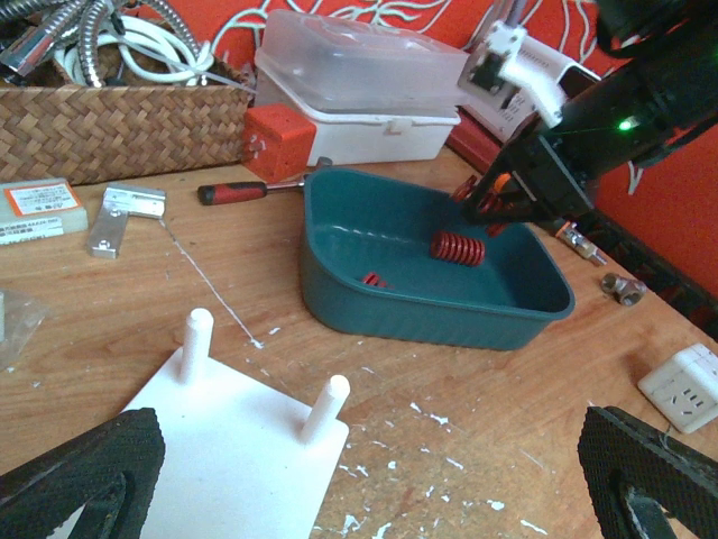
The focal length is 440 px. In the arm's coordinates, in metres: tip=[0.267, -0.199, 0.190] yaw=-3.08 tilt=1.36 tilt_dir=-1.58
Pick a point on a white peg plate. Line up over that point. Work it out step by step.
White peg plate: pixel (224, 449)
Where the gripper would land: below the picture
Error right in the picture ≈ -0.031 m
Error up in the picture ≈ 0.074 m
Picture right, in the arm's axes = (cos(yaw), sin(yaw)) = (cos(-3.08), sin(-3.08)) = (-0.998, -0.062)
Picture up, in the arm's axes = (-sin(yaw), cos(yaw)) = (0.062, -0.998)
Move = error right · picture right + error up · picture up = -0.031 · (-0.998, -0.062) + 0.074 · (0.062, -0.998) = (0.036, -0.072) m
Target = tip + move = (0.267, -0.199) + (0.036, -0.072) = (0.303, -0.271) m
Length of the move = √(0.036² + (-0.072)²) = 0.080 m
Already lined up (within 0.02 m)? 0.080 ≥ 0.02, so no
